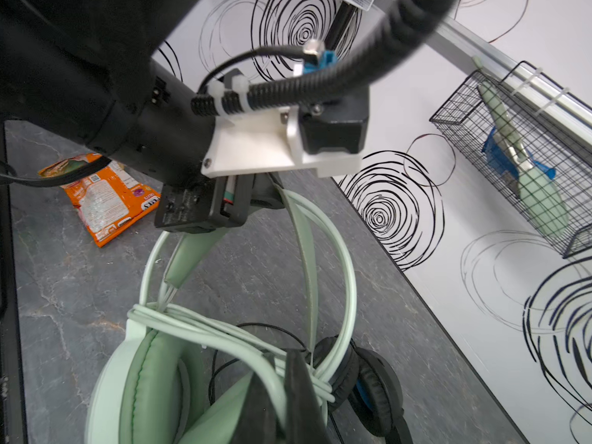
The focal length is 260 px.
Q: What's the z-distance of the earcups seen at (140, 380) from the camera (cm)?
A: 15.8 centimetres
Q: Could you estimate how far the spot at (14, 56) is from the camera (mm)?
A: 85 millimetres
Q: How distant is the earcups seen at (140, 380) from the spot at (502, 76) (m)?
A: 0.671 metres
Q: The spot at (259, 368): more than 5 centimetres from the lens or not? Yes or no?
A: yes
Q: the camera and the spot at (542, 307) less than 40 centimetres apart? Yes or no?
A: no
